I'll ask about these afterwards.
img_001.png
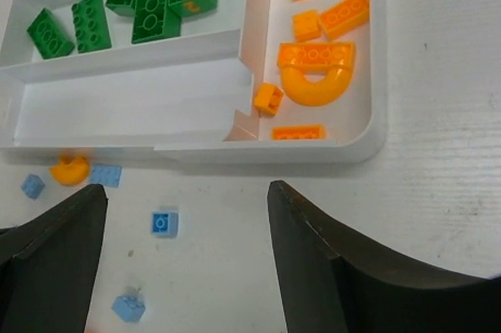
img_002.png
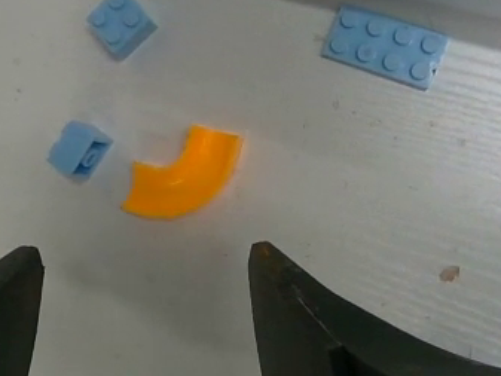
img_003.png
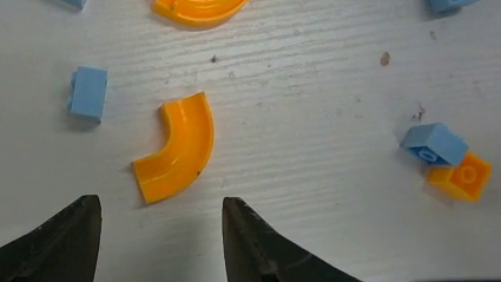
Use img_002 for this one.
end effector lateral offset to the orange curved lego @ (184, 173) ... Right by 0.01 meters
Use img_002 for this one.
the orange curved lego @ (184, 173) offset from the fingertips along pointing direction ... 0.04 meters
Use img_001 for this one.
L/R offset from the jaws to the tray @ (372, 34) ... Right by 0.10 meters
